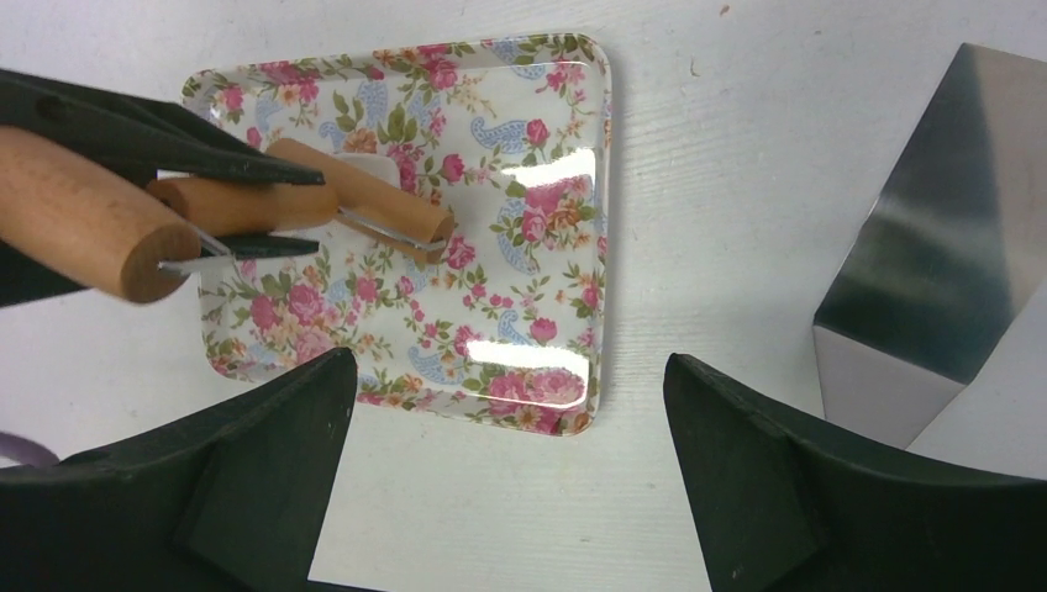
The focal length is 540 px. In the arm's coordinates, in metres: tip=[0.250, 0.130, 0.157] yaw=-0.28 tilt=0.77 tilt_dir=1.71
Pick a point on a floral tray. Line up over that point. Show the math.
Floral tray: at (542, 136)
Going straight down, the gripper lands at: (616, 281)
Error right in the picture ≈ -0.042 m
Error up in the picture ≈ 0.076 m
Picture right, in the arm's axes = (cos(yaw), sin(yaw)) = (cos(-0.28), sin(-0.28)) = (0.961, -0.276)
Picture up, in the arm's axes = (-sin(yaw), cos(yaw)) = (0.276, 0.961)
Move = error right × picture right + error up × picture up = -0.042 × (0.961, -0.276) + 0.076 × (0.276, 0.961) = (-0.019, 0.085) m
New position = tip + move = (0.250, 0.130) + (-0.019, 0.085) = (0.231, 0.215) m
Distance to move = √((-0.019)² + 0.085²) = 0.087 m
Already lined up (within 0.02 m)? 0.087 ≥ 0.02, so no
